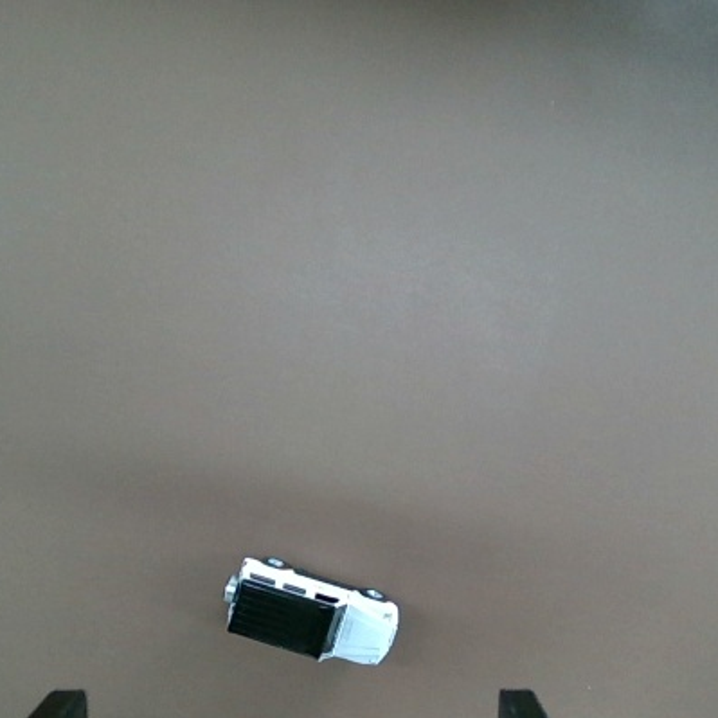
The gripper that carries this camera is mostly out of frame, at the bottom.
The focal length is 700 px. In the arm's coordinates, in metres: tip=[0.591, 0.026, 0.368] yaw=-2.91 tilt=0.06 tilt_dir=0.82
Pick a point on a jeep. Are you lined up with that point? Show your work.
Jeep: pixel (312, 614)
Spot straight below the gripper: (350, 460)
Gap right in the image ≈ -0.028 m
Gap up in the image ≈ -0.105 m
Image right, in the arm's axes = (cos(yaw), sin(yaw)) = (cos(-2.91), sin(-2.91)) = (-0.973, -0.230)
Image up, in the arm's axes = (-sin(yaw), cos(yaw)) = (0.230, -0.973)
Move = gap right × image right + gap up × image up = -0.028 × (-0.973, -0.230) + (-0.105) × (0.230, -0.973) = (0.003, 0.109) m
New position = tip + move = (0.591, 0.026) + (0.003, 0.109) = (0.594, 0.135) m
Distance to move = √(0.003² + 0.109²) = 0.109 m
Lined up (within 0.02 m)? 0.109 ≥ 0.02, so no
